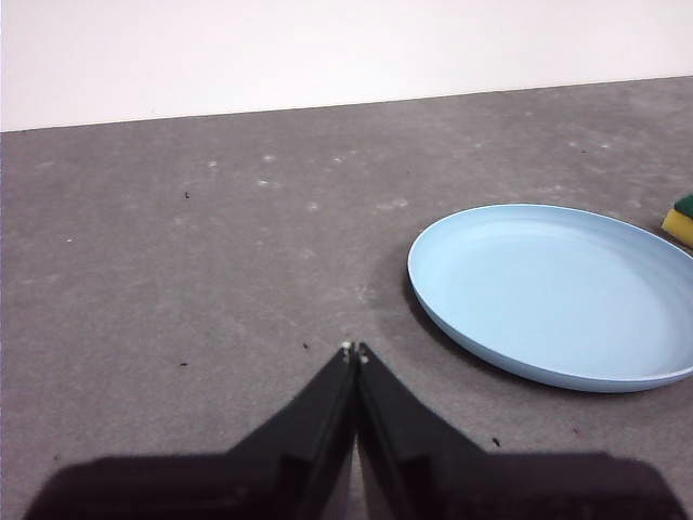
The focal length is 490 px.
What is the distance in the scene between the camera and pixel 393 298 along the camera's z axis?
13.98 inches

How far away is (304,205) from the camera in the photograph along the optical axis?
484 millimetres

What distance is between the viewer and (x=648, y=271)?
0.364m

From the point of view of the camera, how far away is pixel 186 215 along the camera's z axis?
463mm

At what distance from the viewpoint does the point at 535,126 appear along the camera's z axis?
0.691m

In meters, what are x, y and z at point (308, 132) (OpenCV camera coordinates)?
(-0.063, -0.173, 0.666)

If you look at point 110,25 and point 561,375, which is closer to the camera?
point 561,375

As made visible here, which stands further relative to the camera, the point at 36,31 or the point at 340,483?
the point at 36,31

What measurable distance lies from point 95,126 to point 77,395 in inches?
20.60

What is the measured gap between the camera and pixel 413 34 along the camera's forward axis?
2.478ft

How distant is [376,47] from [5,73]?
1.653 feet

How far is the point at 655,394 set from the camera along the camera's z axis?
0.917 ft

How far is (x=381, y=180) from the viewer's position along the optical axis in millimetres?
535

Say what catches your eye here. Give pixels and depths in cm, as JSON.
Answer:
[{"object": "plate", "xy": [558, 294], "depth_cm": 35.3}]

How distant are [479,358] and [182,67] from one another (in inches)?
23.61

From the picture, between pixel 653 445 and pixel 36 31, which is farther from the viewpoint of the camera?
pixel 36 31

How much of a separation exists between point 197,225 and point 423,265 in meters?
0.211

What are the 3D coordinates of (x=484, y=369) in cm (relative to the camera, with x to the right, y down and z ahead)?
(7.8, 6.6, 29.6)
